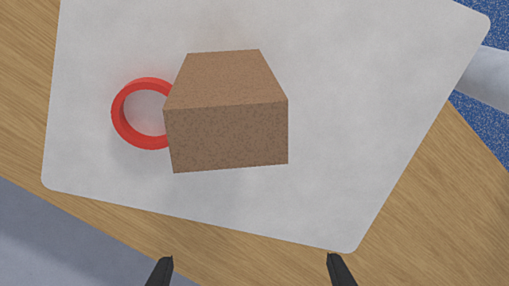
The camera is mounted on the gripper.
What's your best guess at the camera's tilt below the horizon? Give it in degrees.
64
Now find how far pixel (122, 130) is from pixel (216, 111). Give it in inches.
10
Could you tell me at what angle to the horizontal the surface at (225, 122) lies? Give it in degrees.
0
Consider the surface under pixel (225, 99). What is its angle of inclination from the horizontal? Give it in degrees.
90
